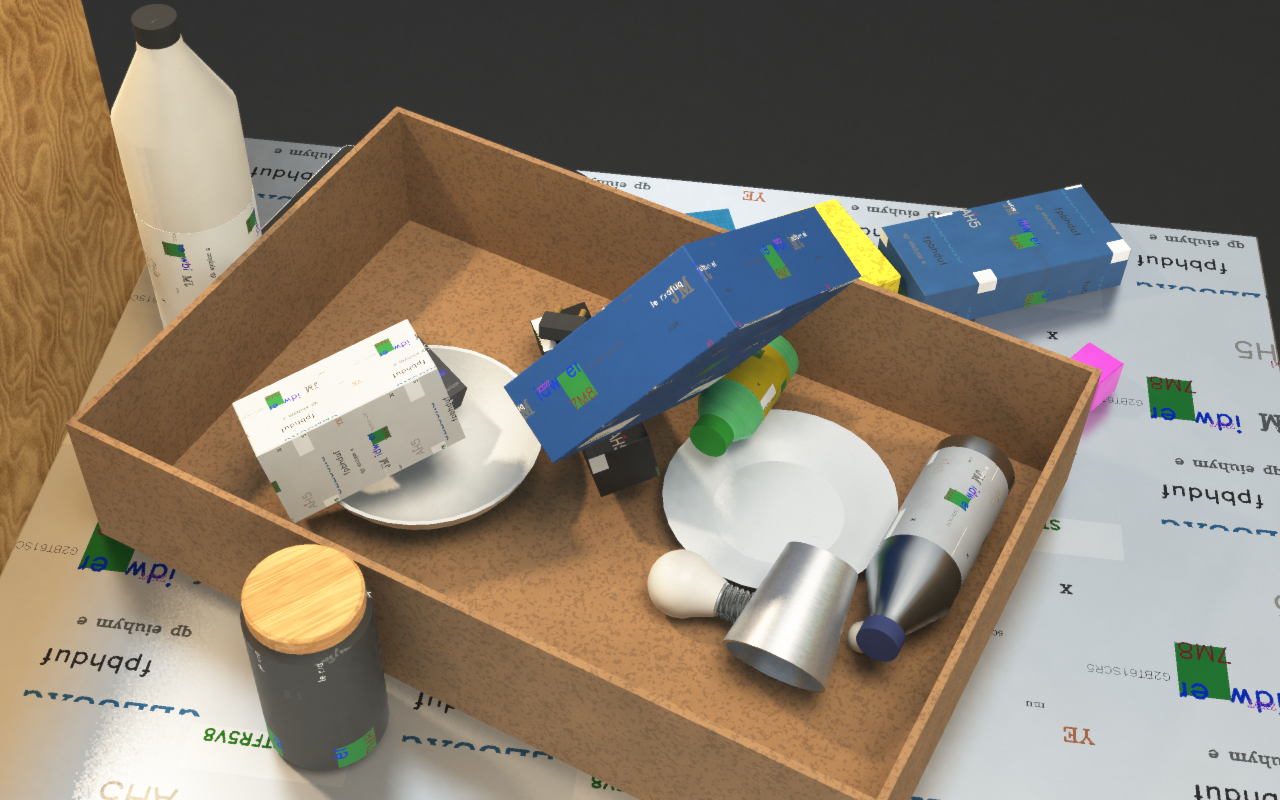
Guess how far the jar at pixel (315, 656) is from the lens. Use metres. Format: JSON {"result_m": 1.04}
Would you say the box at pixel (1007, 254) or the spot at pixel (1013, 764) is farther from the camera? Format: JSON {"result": "box at pixel (1007, 254)"}
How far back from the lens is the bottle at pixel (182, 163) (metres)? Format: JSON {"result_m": 1.20}
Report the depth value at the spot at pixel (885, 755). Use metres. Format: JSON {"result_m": 1.14}
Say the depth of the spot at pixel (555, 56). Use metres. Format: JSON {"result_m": 3.03}
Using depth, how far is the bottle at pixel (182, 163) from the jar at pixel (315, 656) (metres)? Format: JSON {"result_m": 0.38}
